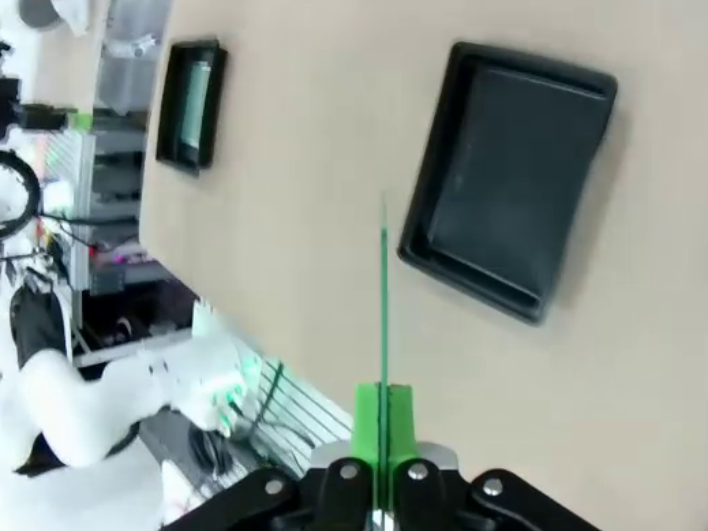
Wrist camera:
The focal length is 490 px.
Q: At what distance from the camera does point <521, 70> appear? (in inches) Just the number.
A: 13.6
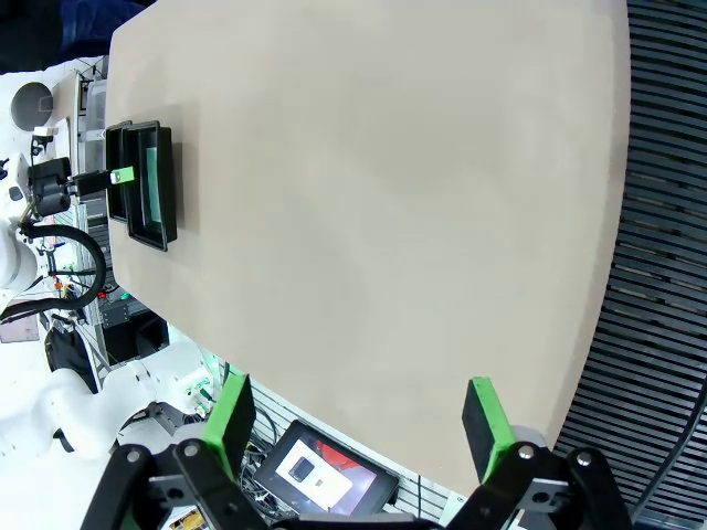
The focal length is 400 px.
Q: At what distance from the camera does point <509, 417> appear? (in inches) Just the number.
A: 12.7
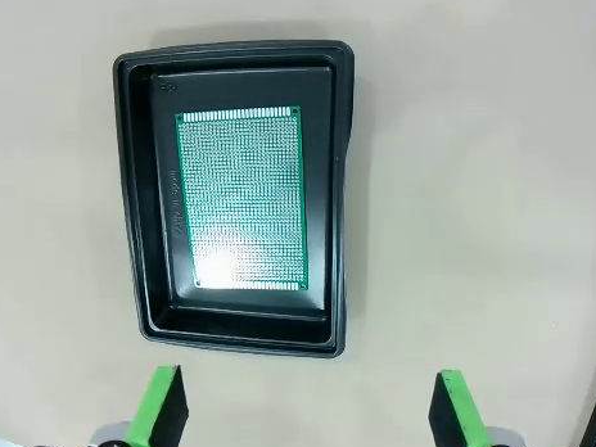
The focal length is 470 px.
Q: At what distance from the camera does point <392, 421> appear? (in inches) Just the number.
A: 12.9
